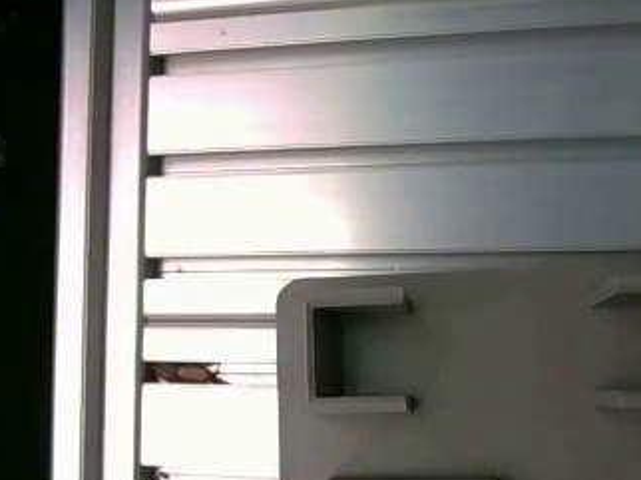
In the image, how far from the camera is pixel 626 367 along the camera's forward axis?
0.258 metres

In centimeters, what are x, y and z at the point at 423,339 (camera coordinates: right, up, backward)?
(3.5, -3.4, -27.0)

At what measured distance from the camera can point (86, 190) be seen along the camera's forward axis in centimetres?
30.0

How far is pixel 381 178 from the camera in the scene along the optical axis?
0.289m

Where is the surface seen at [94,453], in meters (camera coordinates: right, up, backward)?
(-0.085, -0.080, -0.285)

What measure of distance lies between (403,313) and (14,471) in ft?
3.239

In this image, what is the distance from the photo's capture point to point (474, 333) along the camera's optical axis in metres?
0.268

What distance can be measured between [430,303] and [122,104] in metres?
0.139

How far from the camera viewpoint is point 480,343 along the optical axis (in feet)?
0.875

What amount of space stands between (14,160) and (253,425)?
1006 mm

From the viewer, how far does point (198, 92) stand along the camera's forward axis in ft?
1.002

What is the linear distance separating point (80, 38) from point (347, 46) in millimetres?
103

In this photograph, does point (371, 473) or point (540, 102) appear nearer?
point (371, 473)

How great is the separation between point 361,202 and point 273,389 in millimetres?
74

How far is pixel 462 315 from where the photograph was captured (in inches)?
10.61

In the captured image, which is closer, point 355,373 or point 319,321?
point 319,321

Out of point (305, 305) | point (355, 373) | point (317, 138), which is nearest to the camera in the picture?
point (305, 305)

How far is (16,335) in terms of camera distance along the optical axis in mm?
1120

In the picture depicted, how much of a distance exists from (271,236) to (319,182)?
0.085ft

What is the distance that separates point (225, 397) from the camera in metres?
0.284

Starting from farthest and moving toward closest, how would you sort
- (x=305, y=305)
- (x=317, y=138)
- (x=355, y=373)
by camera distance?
(x=317, y=138) → (x=355, y=373) → (x=305, y=305)

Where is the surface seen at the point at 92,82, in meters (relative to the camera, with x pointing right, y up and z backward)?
(-0.087, 0.059, -0.306)

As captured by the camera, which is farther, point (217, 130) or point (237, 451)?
point (217, 130)
